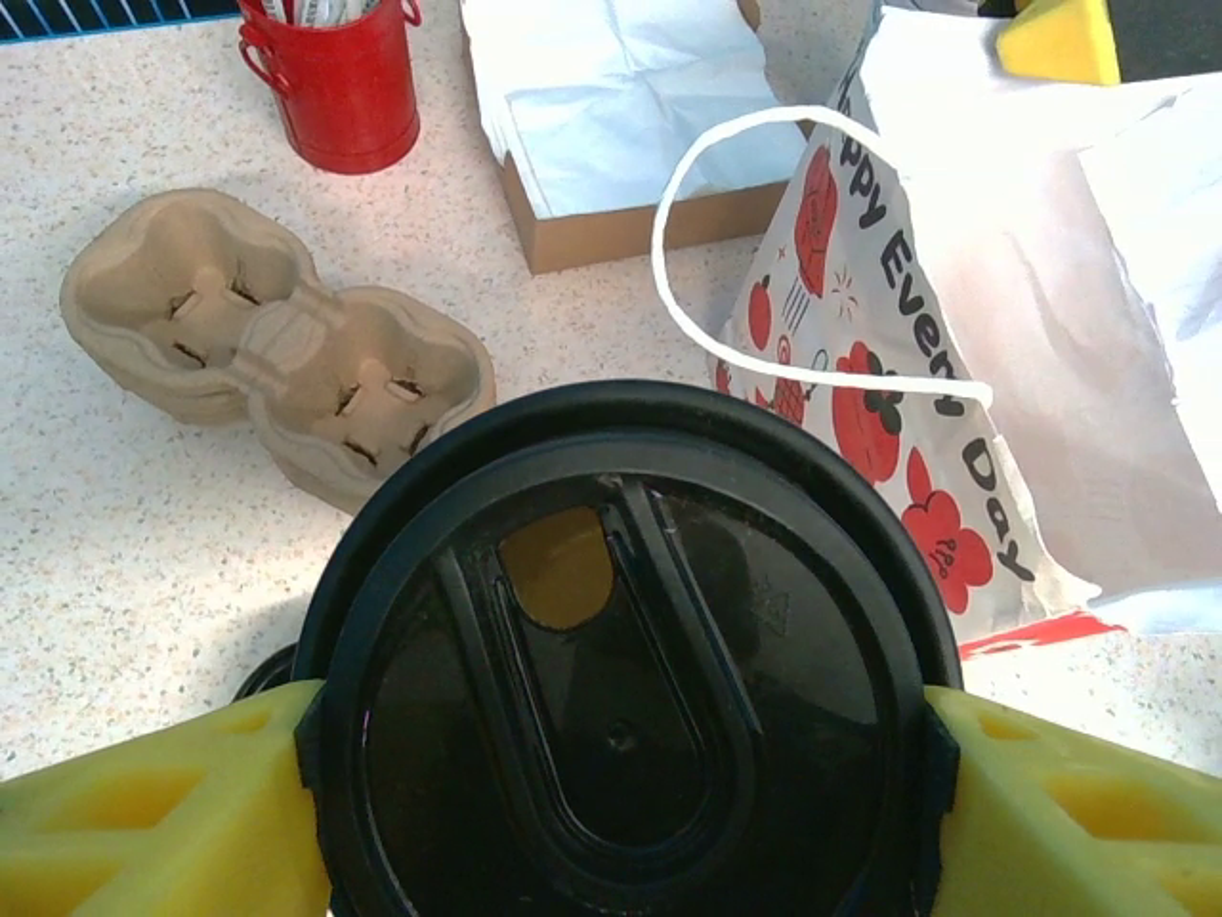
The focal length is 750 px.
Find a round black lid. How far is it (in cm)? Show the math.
Position in the image: (625, 639)
Edges: (298, 650), (953, 647)
Size in the image = sqrt((953 - 298)^2 + (650 - 647)^2) = 655 px
Actual size: about 8.1 cm
Depth = focal length * actual size / size in the image = 750 * 8.1 / 655 = 9.3 cm
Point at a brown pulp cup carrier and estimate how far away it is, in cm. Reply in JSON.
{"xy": [197, 300], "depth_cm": 40.8}
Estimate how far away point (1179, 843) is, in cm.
5.9
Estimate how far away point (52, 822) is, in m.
0.063
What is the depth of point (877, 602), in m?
0.086
